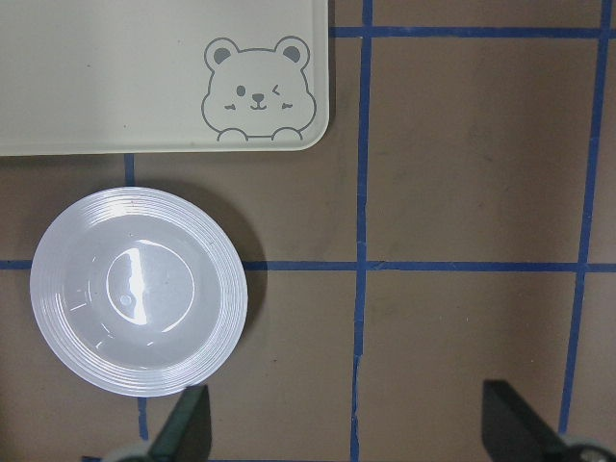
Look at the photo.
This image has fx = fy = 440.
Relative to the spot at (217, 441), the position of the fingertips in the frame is higher.
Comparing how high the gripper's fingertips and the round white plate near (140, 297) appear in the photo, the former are lower.
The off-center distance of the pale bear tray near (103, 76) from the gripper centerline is 22 centimeters to the left.
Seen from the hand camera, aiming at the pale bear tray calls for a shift up.
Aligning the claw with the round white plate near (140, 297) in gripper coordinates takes 20 centimeters to the left and 4 centimeters down.
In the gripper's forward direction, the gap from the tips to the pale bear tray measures 31 centimeters.
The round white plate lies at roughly 48 centimeters from the camera.
